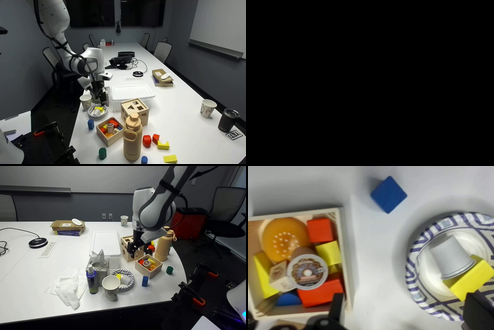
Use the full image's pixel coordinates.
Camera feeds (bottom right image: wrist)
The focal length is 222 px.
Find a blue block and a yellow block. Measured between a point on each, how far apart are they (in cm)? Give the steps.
Blue block: at (388, 194), depth ≈ 24.7 cm
Yellow block: at (475, 279), depth ≈ 30.2 cm
Gap across the image ≈ 15.7 cm
Depth gap = 30.2 - 24.7 = 5.5 cm
Total distance = √(gap across the image² + depth gap²) = √(15.7² + 5.5²) = 16.6 cm
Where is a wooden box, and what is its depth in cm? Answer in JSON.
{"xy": [344, 256], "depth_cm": 26.8}
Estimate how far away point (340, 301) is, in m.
0.141
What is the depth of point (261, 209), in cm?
31.0
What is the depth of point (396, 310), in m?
0.357
